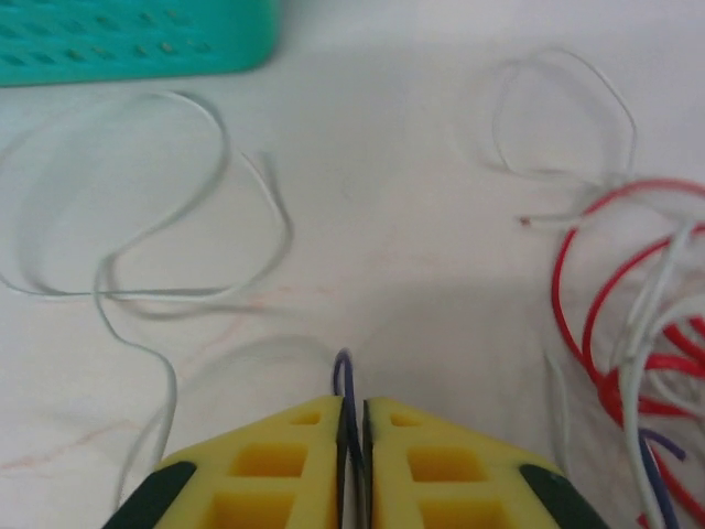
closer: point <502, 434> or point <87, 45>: Point <502, 434>
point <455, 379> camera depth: 4.5in
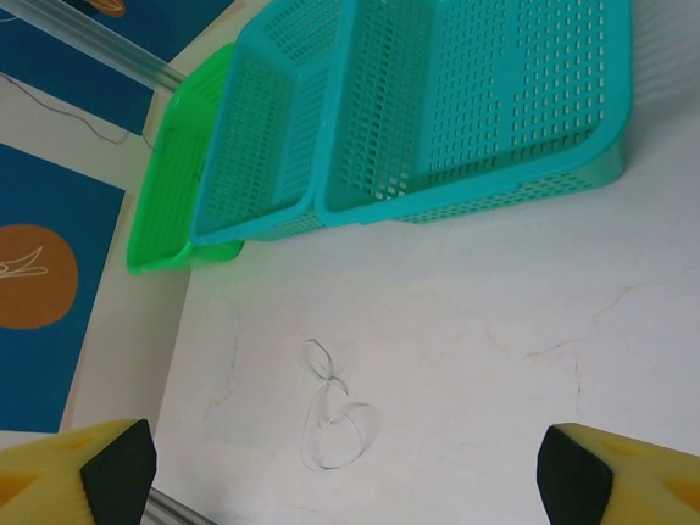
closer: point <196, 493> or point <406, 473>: Point <406, 473>
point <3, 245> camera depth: 27.4in
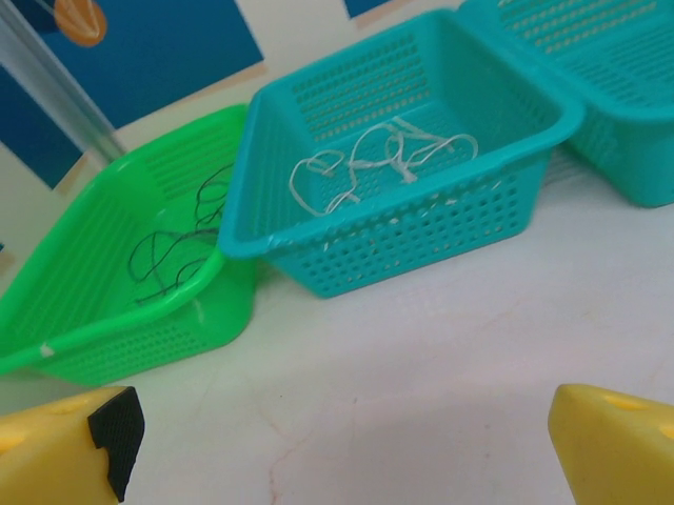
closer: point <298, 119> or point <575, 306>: Point <575, 306>
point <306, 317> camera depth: 14.3in
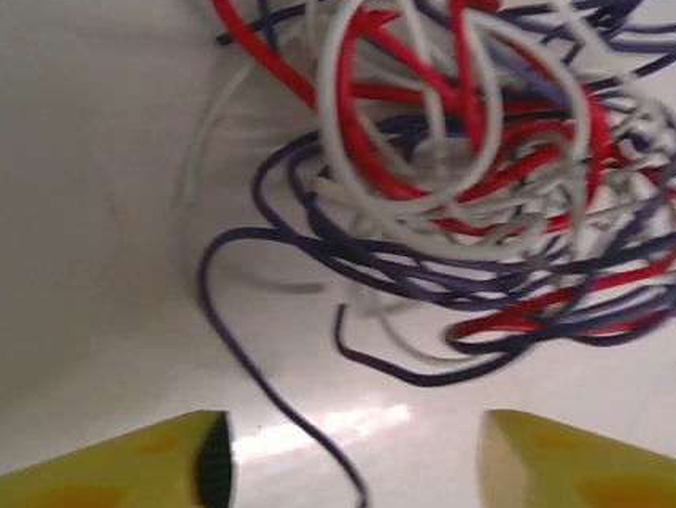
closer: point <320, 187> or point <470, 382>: Point <320, 187>
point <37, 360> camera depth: 4.1in
